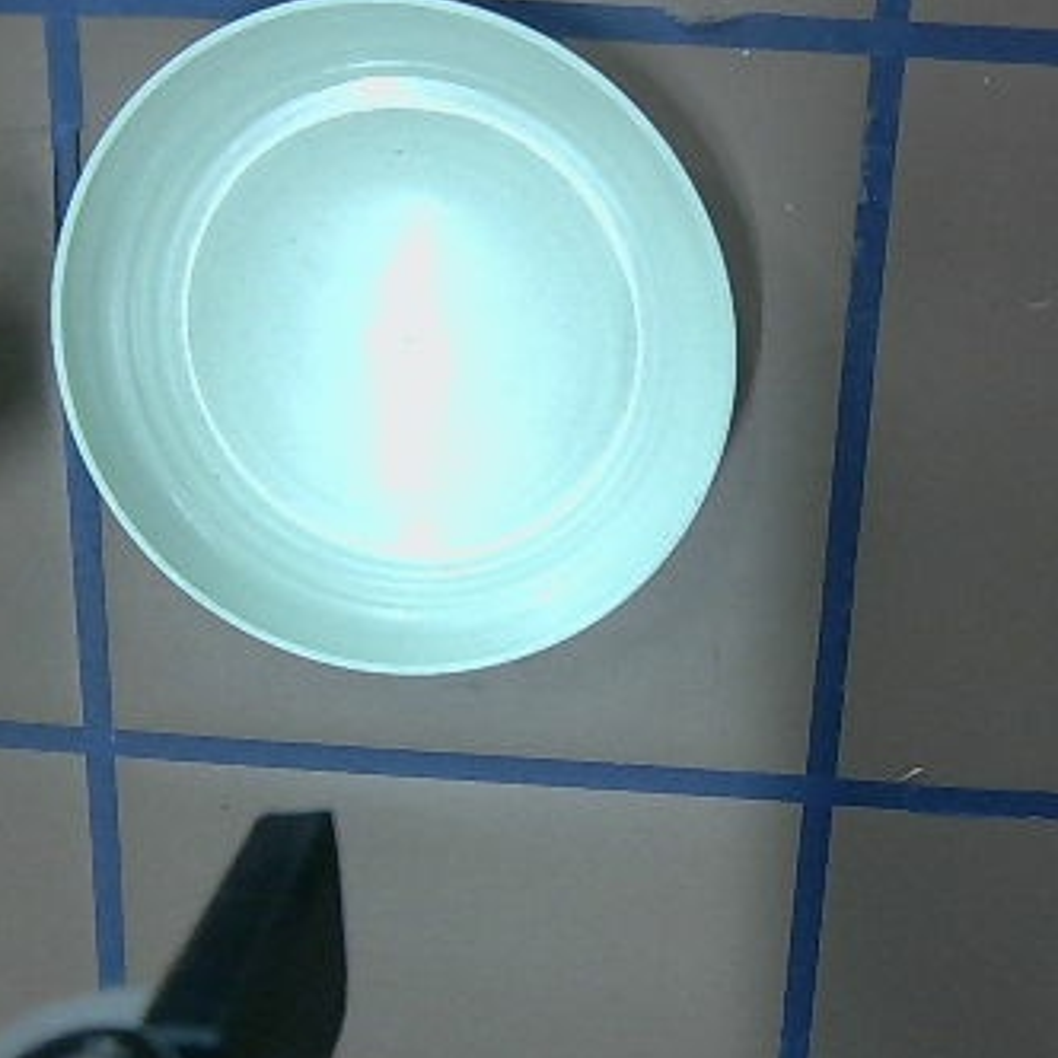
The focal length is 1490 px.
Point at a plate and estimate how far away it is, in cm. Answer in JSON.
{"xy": [393, 345], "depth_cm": 45.0}
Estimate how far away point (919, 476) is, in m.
0.459
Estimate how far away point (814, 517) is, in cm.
46.4
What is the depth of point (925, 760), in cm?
48.6
